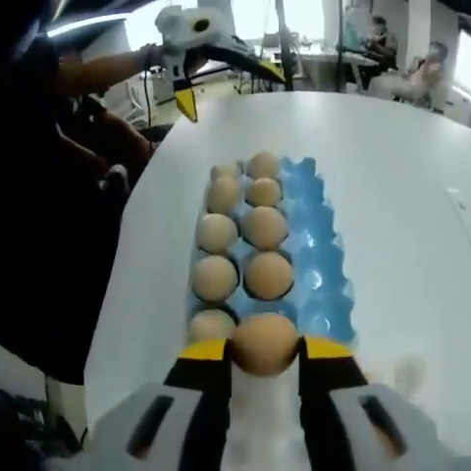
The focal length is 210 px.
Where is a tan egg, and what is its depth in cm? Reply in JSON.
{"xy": [216, 280], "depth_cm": 16.1}
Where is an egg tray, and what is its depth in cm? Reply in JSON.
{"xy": [318, 303], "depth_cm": 16.5}
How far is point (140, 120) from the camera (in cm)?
89.6
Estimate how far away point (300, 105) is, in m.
0.437
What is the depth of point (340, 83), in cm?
135.4
